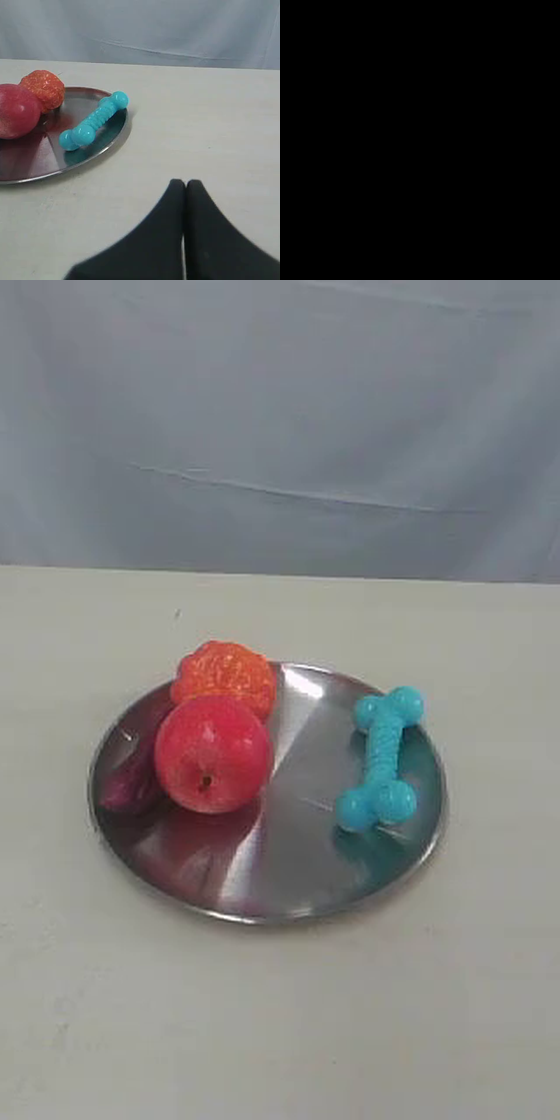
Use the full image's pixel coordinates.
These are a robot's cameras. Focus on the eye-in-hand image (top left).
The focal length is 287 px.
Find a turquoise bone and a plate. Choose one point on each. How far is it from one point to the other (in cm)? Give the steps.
Turquoise bone: at (93, 119), depth ≈ 44.0 cm
Plate: at (34, 154), depth ≈ 41.9 cm
Offset in the image plane ≈ 9.4 cm
Depth offset = 44.0 - 41.9 = 2.1 cm
Straight-line distance = √(offset in the image plane² + depth offset²) = √(9.4² + 2.1²) = 9.6 cm
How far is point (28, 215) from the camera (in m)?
0.334
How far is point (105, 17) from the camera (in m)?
1.029
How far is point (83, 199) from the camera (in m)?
0.351
